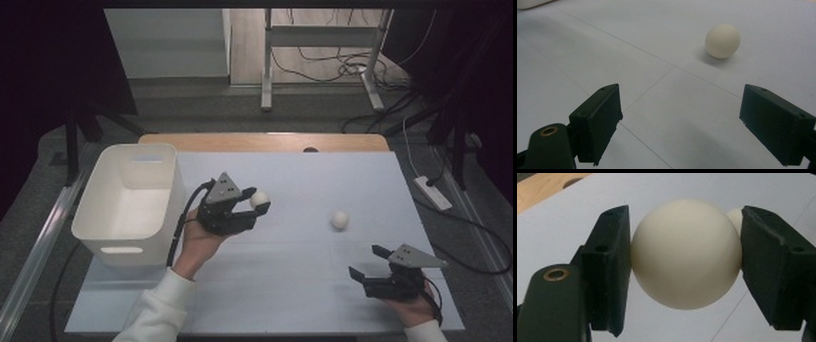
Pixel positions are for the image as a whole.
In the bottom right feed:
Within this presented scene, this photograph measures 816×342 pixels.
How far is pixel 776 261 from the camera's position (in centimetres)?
8.4

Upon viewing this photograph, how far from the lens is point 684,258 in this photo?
0.330 ft

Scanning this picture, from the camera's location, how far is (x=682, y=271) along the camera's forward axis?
101 millimetres

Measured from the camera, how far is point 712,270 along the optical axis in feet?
0.336

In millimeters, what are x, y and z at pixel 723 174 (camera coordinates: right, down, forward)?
(92, -135, 459)

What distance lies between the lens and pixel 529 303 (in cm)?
6.5

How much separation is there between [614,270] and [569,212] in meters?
0.334

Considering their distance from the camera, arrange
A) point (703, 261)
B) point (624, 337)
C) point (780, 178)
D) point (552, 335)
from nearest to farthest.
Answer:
point (552, 335) → point (703, 261) → point (624, 337) → point (780, 178)

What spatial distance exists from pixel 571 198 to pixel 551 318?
0.381 metres

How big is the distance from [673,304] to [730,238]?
33 millimetres

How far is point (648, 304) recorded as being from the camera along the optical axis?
28.8cm

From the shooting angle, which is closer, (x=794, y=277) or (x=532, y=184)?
(x=794, y=277)

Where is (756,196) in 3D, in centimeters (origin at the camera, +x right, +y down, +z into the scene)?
(13.5, -9.1, 42.0)

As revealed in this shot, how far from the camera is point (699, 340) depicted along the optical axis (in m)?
0.263

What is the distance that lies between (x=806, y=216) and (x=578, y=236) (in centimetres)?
30.8

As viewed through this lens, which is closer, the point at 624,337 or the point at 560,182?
the point at 624,337

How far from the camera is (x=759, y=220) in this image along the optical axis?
0.099 metres

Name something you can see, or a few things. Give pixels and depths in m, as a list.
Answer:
- cream ball (685, 254): 0.101 m
